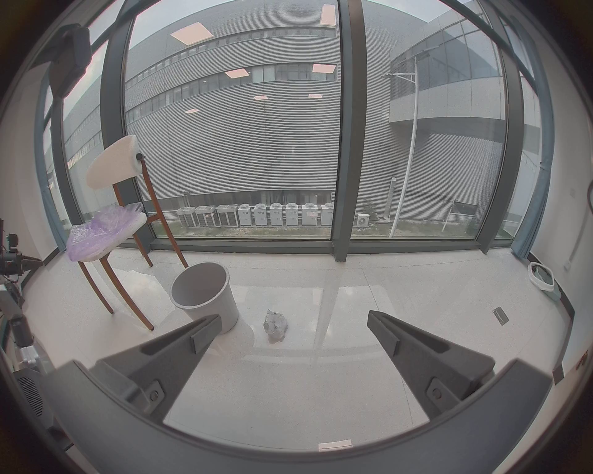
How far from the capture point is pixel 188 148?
29.87 inches

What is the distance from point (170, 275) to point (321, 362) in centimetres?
95.3

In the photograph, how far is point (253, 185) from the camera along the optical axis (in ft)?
2.91

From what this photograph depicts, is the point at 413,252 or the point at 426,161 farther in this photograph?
the point at 413,252

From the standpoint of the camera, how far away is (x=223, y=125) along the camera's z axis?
704 millimetres

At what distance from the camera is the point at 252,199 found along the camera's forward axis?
36.59 inches

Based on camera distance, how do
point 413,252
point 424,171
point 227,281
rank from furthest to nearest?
1. point 413,252
2. point 424,171
3. point 227,281

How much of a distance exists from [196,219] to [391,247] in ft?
4.42

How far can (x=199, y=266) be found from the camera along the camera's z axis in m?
0.58

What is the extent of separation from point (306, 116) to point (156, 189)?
3.602ft

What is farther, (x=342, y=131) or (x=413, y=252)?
(x=413, y=252)

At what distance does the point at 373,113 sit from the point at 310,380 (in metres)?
1.19

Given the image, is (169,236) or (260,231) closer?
(169,236)

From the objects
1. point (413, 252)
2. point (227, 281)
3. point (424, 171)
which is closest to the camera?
point (227, 281)

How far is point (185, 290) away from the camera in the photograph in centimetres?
53.1

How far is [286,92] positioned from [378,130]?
0.51m

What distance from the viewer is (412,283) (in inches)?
29.48

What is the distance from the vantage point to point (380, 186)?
0.85 metres

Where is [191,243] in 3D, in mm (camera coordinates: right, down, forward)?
(-744, 44, 1014)

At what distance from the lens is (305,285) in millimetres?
783

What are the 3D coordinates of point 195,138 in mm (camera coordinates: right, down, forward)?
(-573, -566, 730)

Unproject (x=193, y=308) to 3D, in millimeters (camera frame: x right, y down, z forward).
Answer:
(-310, 214, 407)

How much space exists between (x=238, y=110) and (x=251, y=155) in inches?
9.74
